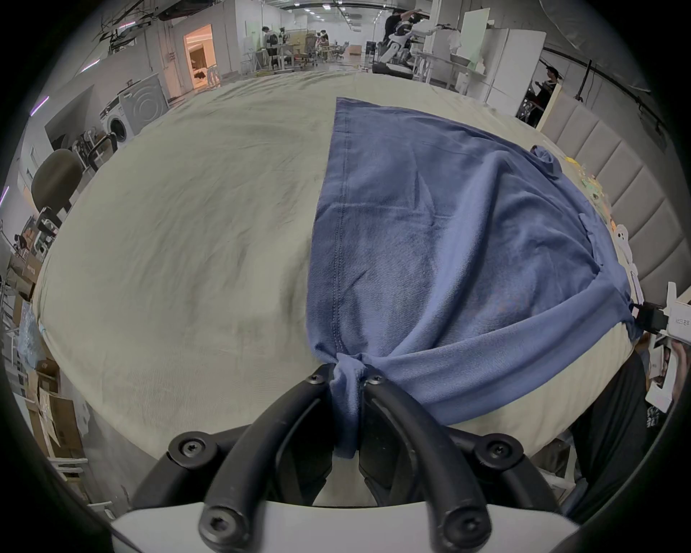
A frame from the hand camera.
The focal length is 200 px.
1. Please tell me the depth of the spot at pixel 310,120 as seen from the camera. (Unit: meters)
0.230 meters
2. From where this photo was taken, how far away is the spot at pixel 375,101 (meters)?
0.301 meters
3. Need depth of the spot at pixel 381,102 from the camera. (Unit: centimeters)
30.1 centimeters
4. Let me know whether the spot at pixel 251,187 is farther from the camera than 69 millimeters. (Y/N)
Y
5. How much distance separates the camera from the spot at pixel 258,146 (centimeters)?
19.3 centimeters
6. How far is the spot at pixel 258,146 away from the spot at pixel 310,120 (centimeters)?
9.2 centimeters
